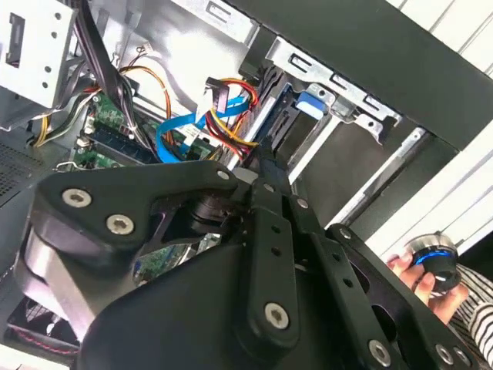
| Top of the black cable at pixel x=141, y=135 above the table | 83 mm |
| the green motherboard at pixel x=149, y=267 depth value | 464 mm |
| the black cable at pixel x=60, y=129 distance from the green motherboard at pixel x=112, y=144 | 70 mm |
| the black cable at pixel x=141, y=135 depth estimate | 282 mm |
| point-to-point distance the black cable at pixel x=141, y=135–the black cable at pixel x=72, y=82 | 69 mm |
